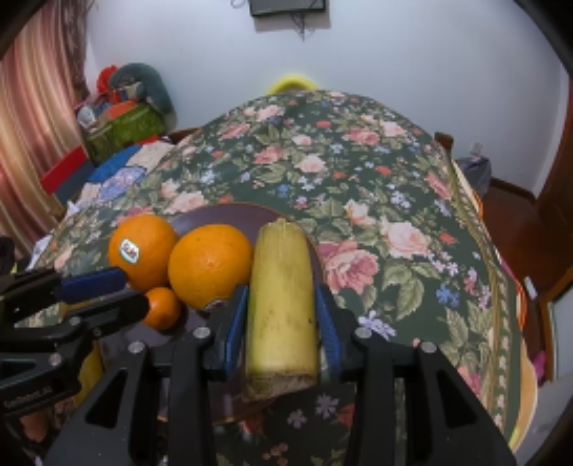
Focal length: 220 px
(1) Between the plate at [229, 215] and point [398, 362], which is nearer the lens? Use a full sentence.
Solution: Point [398, 362] and the plate at [229, 215] differ in depth, and the closer of them is point [398, 362].
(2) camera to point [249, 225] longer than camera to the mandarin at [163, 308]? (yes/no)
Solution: Yes.
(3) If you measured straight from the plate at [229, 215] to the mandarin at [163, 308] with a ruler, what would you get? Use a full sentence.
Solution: The distance separating the plate at [229, 215] and the mandarin at [163, 308] is roughly 10.7 cm.
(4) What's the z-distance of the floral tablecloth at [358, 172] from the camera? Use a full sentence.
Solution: The depth at the floral tablecloth at [358, 172] is 26.4 cm.
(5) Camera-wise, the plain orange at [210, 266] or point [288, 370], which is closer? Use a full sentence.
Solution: Of the plain orange at [210, 266] and point [288, 370], the lower depth value goes to point [288, 370].
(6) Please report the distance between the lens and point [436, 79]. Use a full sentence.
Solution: Point [436, 79] is at a depth of 76.0 cm.
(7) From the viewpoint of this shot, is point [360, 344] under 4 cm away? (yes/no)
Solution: No.
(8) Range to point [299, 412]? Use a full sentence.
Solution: From the lens, point [299, 412] is about 9.9 cm away.
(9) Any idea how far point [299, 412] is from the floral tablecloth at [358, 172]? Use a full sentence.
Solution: The Euclidean distance from point [299, 412] to the floral tablecloth at [358, 172] measures 26.3 cm.
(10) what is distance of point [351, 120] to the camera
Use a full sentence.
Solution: From where the picture was taken, point [351, 120] is about 36.5 cm away.
